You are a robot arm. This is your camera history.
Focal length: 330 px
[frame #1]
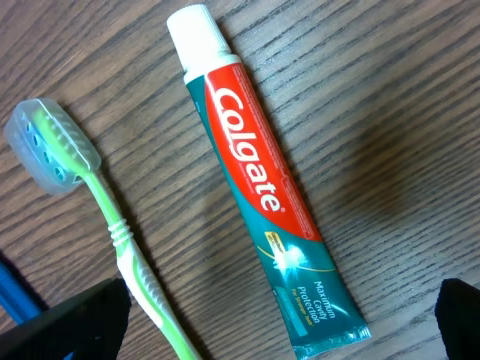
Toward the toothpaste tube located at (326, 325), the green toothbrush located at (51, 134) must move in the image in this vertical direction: down.
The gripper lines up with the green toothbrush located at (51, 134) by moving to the left.
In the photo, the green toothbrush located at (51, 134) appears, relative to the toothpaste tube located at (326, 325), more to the left.
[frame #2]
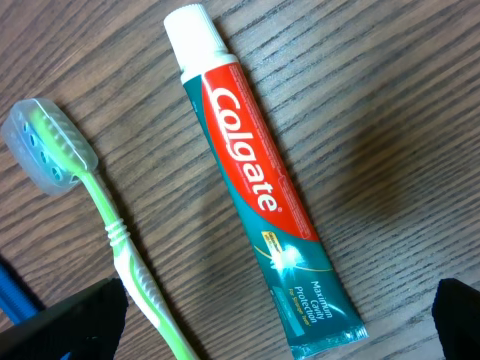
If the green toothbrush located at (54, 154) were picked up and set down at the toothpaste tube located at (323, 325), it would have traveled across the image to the right.
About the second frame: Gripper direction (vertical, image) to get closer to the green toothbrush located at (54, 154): up.
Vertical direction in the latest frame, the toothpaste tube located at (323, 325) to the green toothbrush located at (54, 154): up.
